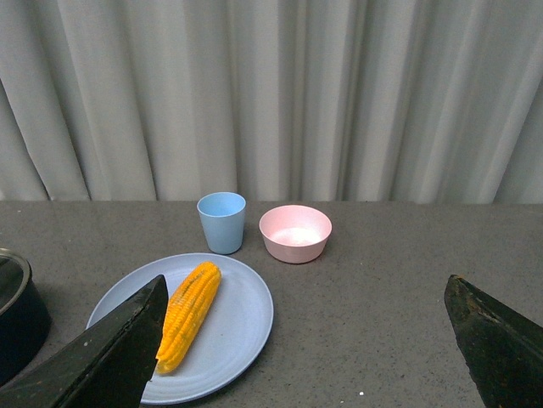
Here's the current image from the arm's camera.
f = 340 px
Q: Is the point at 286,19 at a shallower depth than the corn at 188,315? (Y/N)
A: N
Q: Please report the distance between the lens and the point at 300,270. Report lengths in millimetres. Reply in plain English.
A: Estimated at 529 millimeters.
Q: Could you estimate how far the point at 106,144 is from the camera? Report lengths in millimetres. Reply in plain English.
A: Its depth is about 644 millimeters.
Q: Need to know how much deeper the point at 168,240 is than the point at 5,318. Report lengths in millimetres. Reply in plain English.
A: 246 millimeters, approximately.
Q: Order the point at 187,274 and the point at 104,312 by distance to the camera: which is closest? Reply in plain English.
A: Going with the point at 104,312.
